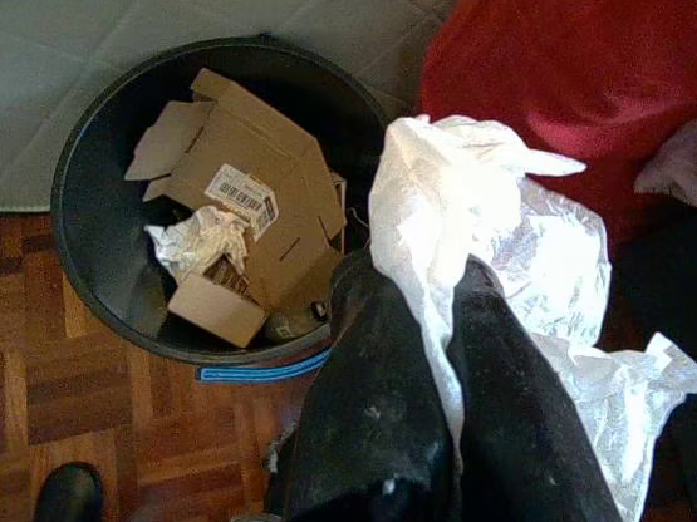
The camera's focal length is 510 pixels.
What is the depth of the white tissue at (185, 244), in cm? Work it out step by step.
Physical size ~ 9.2 cm
Opposite edges: (155, 249), (242, 237)
Size in pixels = sqrt((242 - 155)**2 + (249 - 237)**2) = 88 px
Depth = focal length * physical size / size in pixels = 510 * 9.2 / 88 = 53.3 cm
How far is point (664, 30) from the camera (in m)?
0.226
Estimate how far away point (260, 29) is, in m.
0.470
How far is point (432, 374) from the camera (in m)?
0.060
